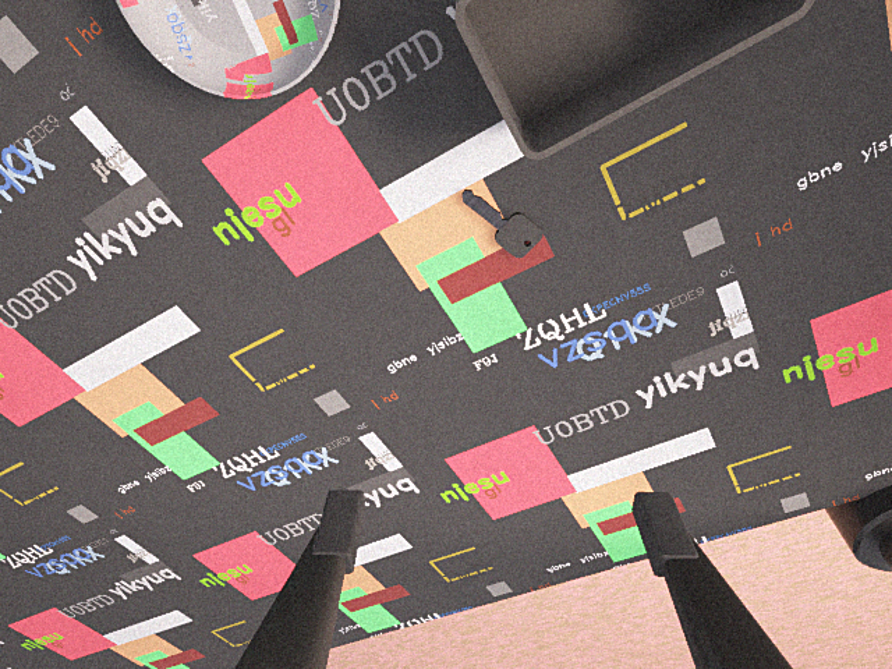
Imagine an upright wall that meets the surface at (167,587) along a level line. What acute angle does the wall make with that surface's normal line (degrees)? 0
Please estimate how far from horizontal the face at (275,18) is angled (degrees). 0
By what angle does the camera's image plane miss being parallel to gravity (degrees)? 55
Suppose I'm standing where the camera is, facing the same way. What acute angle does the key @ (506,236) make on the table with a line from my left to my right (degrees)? 39
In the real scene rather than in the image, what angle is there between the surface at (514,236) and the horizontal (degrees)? 0
